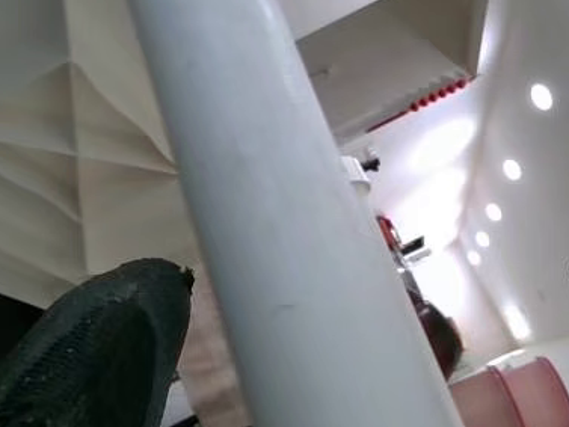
Operator: How do the surface at (121, 338) and the surface at (290, 323) compare, which is closer to the camera?
A. the surface at (290, 323)
B. the surface at (121, 338)
Robot: B
Operator: How do the surface at (101, 281) and the surface at (418, 347) compare, which is closer to the camera?
A. the surface at (101, 281)
B. the surface at (418, 347)
Robot: A
Operator: Camera-to-surface at (310, 365) range?
A. 19 centimeters
B. 11 centimeters
Robot: B
